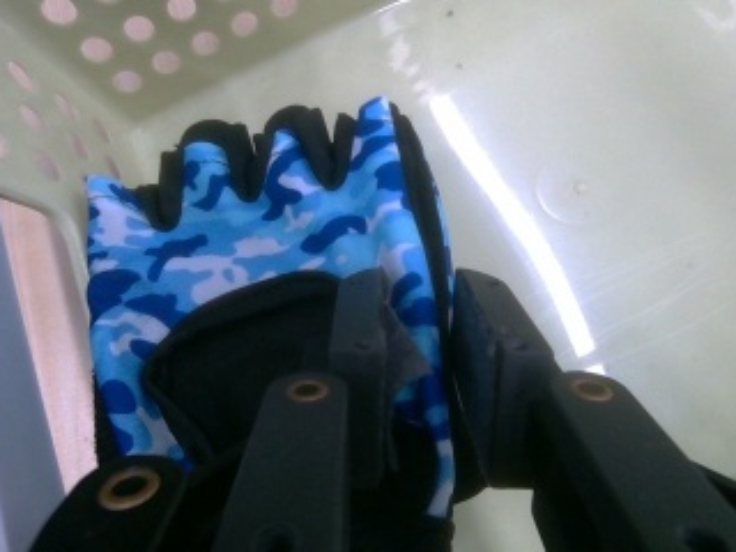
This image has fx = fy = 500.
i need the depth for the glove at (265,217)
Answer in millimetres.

112

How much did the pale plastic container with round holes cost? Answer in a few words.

Can't tell from the photo.

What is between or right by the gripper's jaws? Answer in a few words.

The edge of a blue camouflage glove.

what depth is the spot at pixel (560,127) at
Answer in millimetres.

168

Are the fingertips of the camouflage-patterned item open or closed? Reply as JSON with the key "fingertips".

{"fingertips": "open"}

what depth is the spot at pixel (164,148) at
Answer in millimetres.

188

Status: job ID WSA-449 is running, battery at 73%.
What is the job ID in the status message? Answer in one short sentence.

The job ID is WSA-449.

